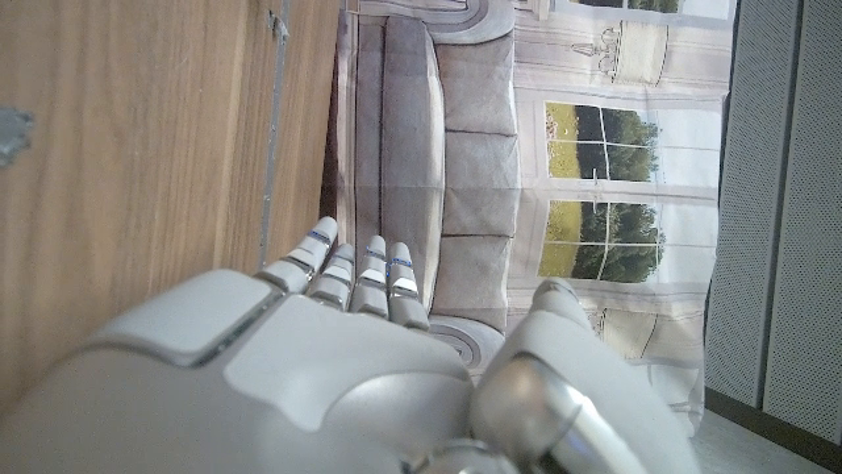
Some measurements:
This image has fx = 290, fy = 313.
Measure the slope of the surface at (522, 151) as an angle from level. approximately 90 degrees
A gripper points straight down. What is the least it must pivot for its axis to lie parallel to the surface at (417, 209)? approximately 5 degrees
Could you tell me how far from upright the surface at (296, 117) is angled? approximately 90 degrees
